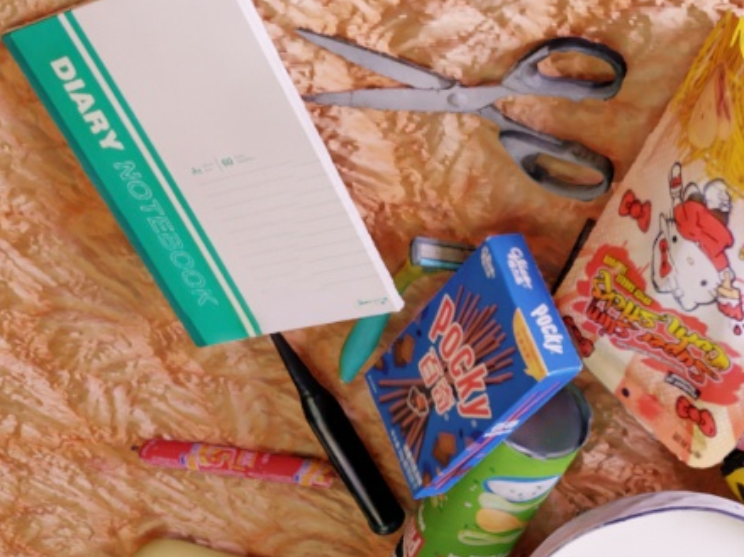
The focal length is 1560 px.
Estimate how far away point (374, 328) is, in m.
0.884
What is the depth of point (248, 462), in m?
1.045
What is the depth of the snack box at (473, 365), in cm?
87.0
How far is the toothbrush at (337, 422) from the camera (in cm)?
98.8
